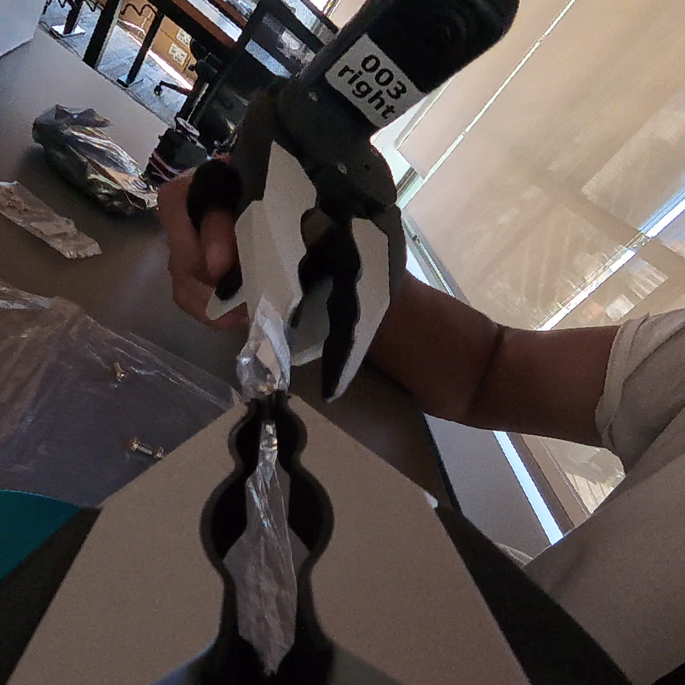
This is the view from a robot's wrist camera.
### In three-dimensional space, how far apart are the spot at pixel (634, 504) and the spot at pixel (673, 372) in cm?
9.4 centimetres

### Report the depth value at the spot at pixel (634, 504). In cm, please.
37.7 centimetres

### Camera-to-spot at pixel (94, 45) range in cm?
237.2 centimetres

### Please estimate how far the spot at pixel (571, 118) lies from the spot at pixel (281, 386). In cm, please.
368.3 centimetres

### Distance of the spot at pixel (601, 200) from camera < 500 centimetres?
yep

### Which is farther out, the spot at pixel (571, 118) or the spot at pixel (424, 575)?
the spot at pixel (571, 118)

### For the spot at pixel (673, 372) and the spot at pixel (281, 386), which is farther from the camera?
the spot at pixel (673, 372)

